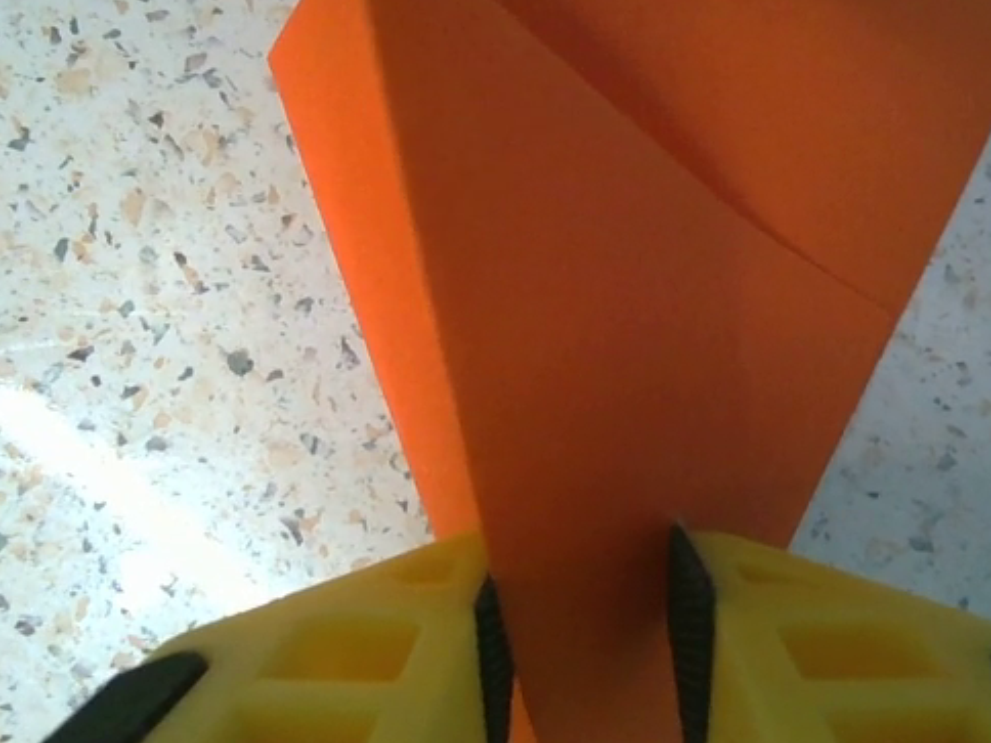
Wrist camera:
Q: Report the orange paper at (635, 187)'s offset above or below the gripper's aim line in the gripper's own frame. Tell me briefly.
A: Move 3.7 cm up.
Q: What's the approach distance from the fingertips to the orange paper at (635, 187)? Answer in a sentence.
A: Along the gripper's pointing direction, the orange paper at (635, 187) lies ahead of the fingertips by 2.7 cm.
